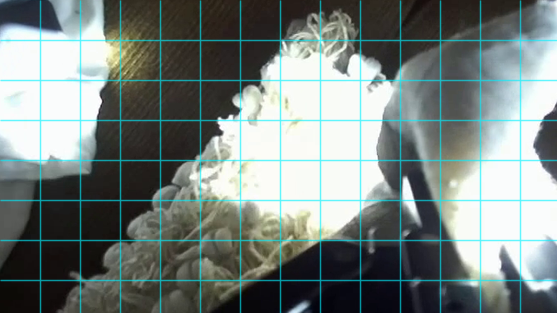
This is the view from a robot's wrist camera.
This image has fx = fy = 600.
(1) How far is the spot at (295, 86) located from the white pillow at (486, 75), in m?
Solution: 0.197 m.
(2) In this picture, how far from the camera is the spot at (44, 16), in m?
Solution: 0.347 m.
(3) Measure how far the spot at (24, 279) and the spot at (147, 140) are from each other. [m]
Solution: 0.106 m.
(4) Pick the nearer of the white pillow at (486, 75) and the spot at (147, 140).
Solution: The white pillow at (486, 75).
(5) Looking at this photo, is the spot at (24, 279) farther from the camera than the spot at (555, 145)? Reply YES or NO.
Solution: NO.
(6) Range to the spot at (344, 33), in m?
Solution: 0.334 m.
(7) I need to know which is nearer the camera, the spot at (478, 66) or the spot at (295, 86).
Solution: The spot at (478, 66).
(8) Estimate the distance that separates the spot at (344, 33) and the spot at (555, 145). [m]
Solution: 0.205 m.
